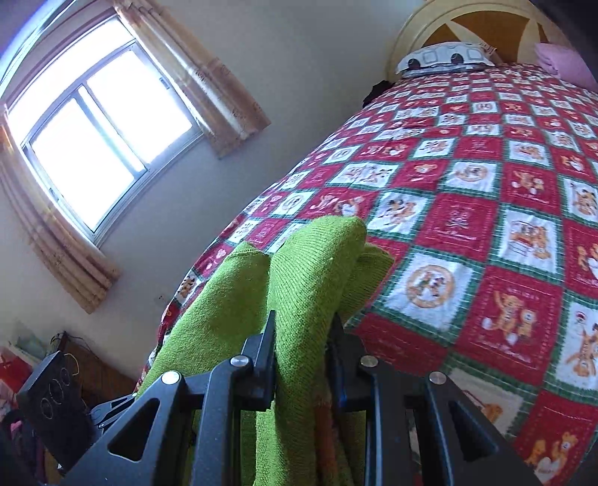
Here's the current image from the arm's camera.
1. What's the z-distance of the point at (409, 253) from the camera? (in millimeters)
239 millimeters
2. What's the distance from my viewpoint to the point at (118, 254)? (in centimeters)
101.6 centimeters
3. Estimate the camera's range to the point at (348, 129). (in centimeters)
68.7 centimeters
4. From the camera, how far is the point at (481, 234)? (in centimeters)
19.1 centimeters
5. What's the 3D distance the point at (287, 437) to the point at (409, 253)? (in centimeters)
22.7 centimeters
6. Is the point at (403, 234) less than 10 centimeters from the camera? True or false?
false
